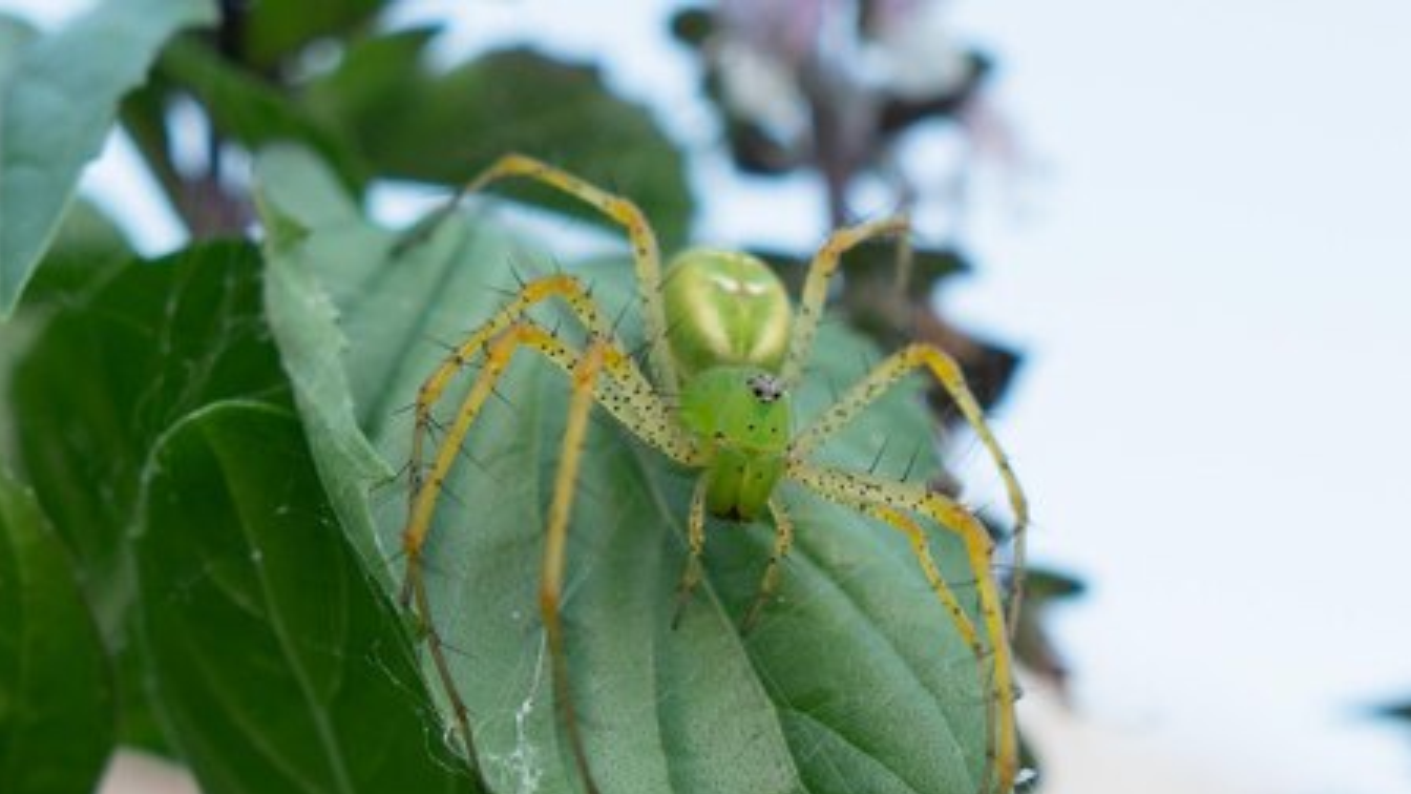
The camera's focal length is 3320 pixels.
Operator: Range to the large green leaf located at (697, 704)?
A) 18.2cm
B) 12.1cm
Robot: B) 12.1cm
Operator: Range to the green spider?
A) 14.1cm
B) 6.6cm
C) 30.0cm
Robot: A) 14.1cm
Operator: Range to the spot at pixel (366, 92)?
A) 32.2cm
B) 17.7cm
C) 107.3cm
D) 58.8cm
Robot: B) 17.7cm
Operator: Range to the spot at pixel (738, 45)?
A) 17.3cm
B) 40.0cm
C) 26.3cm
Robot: A) 17.3cm
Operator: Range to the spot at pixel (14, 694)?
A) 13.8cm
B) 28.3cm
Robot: A) 13.8cm
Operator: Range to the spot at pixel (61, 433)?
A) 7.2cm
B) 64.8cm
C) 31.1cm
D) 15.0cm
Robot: D) 15.0cm
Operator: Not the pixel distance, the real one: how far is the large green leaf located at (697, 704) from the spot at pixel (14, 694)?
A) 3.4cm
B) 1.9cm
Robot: A) 3.4cm
